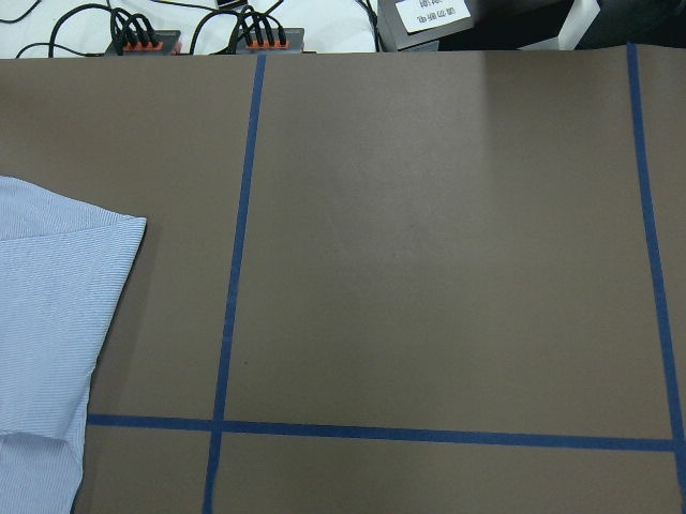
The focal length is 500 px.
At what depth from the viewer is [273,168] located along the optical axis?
520 millimetres

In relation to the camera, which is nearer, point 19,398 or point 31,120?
point 19,398

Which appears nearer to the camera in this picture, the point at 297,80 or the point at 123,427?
the point at 123,427

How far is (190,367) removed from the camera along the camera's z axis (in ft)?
1.530

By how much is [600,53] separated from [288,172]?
1.174 feet

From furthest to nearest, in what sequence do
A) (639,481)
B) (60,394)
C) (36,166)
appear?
1. (36,166)
2. (60,394)
3. (639,481)

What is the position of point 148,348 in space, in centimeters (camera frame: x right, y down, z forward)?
(-18.8, 9.0, 47.6)

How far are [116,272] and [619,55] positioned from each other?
22.36 inches

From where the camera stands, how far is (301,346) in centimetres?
46.4

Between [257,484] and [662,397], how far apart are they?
1.182ft

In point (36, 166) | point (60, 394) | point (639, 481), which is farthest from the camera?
point (36, 166)

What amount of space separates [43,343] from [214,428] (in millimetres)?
189

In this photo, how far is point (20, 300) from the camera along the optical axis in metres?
0.499

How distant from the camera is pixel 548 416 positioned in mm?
432

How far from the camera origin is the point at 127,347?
1.569 feet

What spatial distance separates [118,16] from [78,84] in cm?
12.7

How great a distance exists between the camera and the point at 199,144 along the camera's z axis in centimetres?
53.4

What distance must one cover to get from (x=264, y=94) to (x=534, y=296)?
35.2 cm

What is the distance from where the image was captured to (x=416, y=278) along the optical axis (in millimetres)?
475

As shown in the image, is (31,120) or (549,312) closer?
(549,312)

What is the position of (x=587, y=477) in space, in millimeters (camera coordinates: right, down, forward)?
(205, 187, 416)

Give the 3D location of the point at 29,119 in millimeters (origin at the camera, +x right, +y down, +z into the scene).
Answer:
(-356, -154, 559)

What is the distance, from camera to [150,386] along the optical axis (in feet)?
1.524
